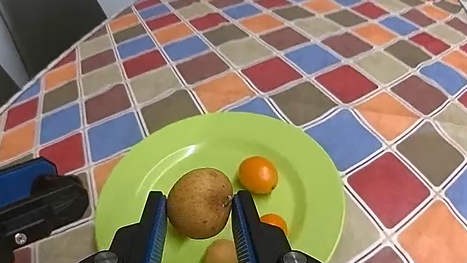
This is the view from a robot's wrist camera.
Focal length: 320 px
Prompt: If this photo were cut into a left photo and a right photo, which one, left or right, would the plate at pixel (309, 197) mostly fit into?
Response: right

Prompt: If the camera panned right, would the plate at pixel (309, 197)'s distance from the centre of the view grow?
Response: no

